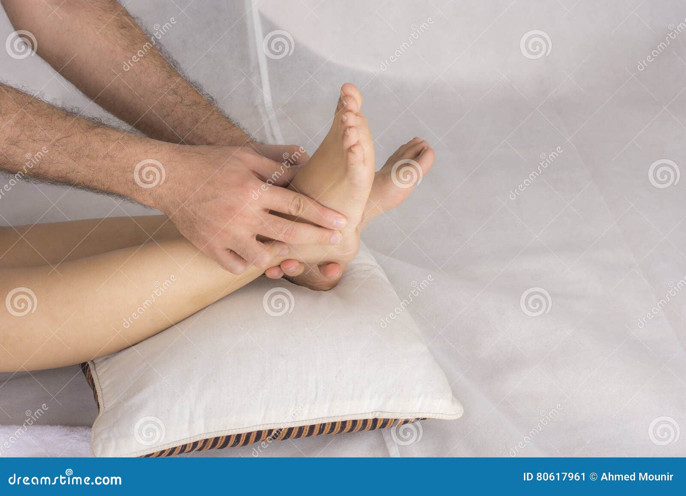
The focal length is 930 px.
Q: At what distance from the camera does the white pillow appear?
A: About 99.8 cm.
